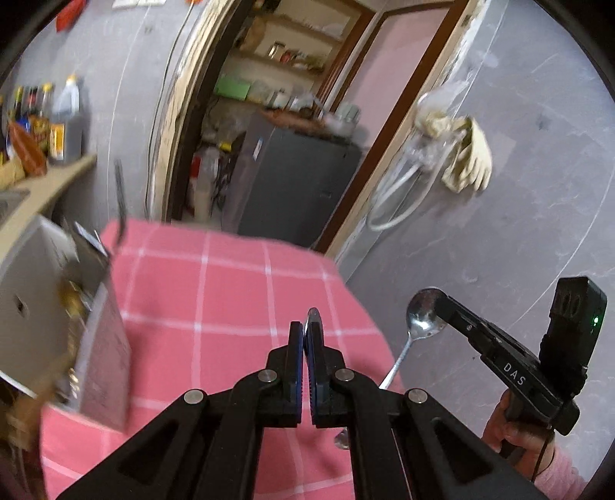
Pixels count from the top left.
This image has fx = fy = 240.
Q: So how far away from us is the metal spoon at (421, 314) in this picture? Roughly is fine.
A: 182 millimetres.
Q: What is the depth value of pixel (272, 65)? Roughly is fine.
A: 1324 millimetres from the camera.
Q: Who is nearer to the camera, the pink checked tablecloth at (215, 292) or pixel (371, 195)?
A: The pink checked tablecloth at (215, 292) is closest.
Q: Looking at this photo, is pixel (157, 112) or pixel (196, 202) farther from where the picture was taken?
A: Pixel (196, 202) is farther.
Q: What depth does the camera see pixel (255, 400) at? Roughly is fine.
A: That's 66 millimetres.
